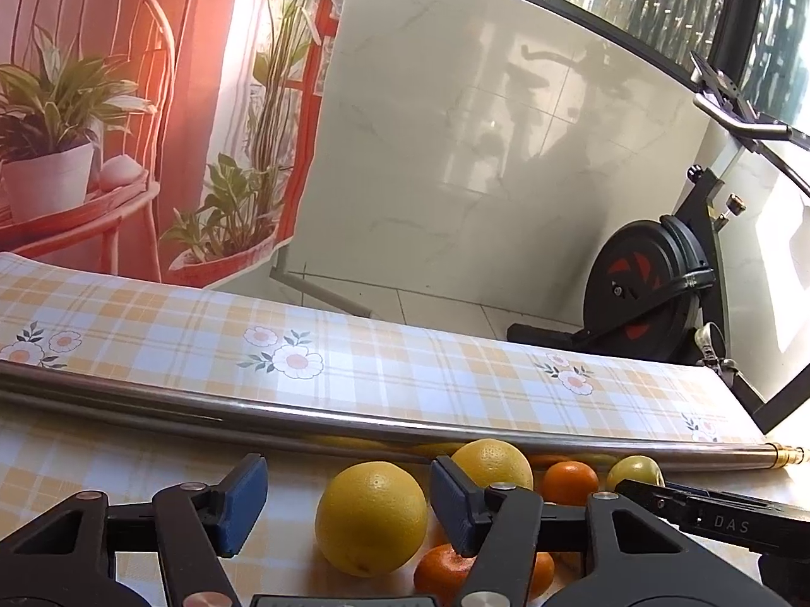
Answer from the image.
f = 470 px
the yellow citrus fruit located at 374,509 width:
54 mm
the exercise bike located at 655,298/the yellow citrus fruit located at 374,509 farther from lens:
the exercise bike
